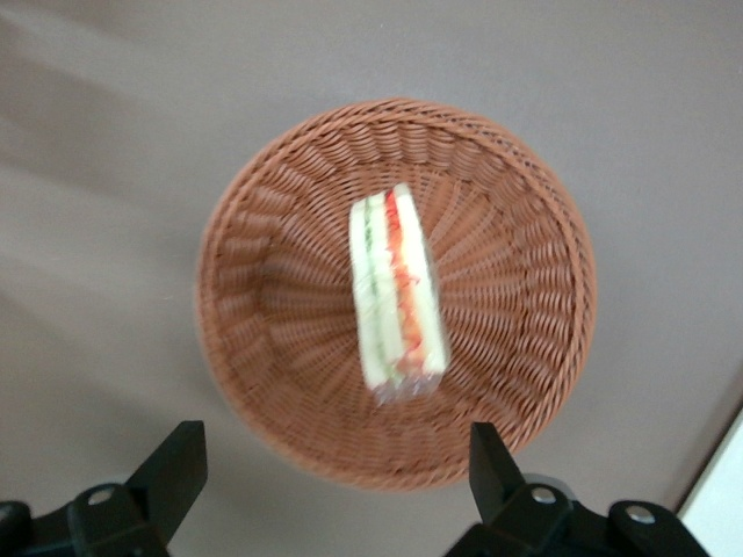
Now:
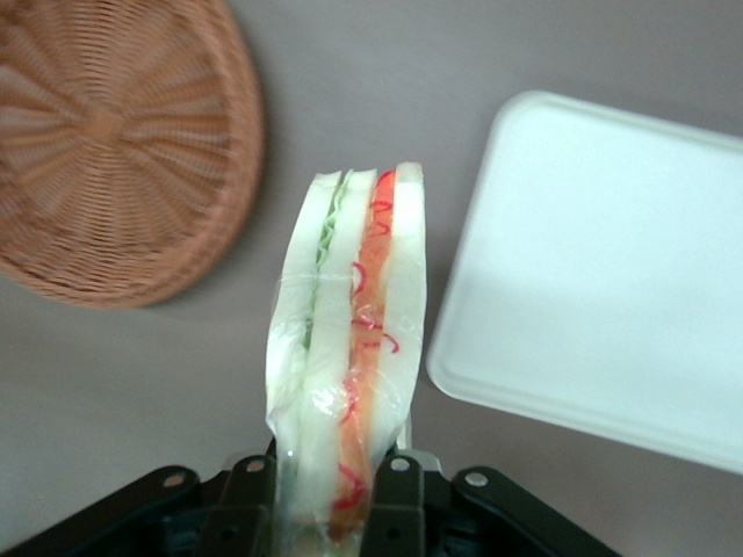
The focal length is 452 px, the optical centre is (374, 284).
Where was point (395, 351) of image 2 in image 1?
moved
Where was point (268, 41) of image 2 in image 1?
hidden
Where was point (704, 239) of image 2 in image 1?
out of view
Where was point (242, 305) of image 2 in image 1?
hidden
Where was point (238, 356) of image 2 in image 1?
[453, 527]
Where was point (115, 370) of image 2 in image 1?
[311, 523]
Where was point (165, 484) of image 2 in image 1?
on the gripper
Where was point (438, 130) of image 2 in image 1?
[711, 348]
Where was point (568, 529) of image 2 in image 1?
on the gripper
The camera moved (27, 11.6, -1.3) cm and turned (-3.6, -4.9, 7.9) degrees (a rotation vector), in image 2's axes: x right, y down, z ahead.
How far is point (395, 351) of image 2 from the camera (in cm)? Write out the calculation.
In image 1: it moved, so can't triangulate
Depth ≈ 13.0 cm
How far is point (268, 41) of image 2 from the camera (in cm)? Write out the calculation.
In image 1: hidden, so can't triangulate
Depth ≈ 36.3 cm
